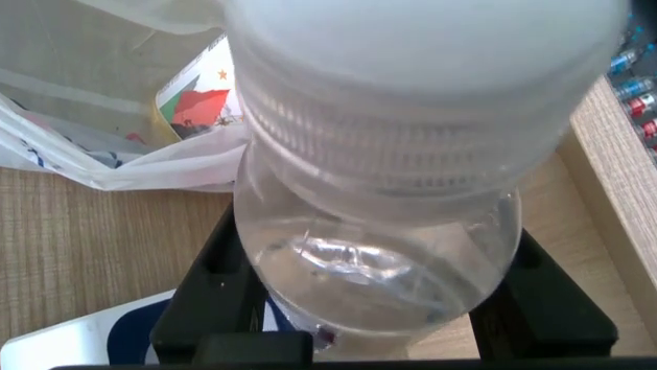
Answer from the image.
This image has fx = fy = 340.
sensor-to-point at (15,323) distance: 14.5 centimetres
camera-to-point at (71,280) distance: 16.8 centimetres
range to the bag at (107,155): 17.4 centimetres
the point at (86,167)/the point at (618,188) farther from lens: the point at (618,188)
which farther the point at (17,232) or the point at (207,112): the point at (207,112)
the point at (618,188)–the bag at (107,155) distance: 28.7 centimetres
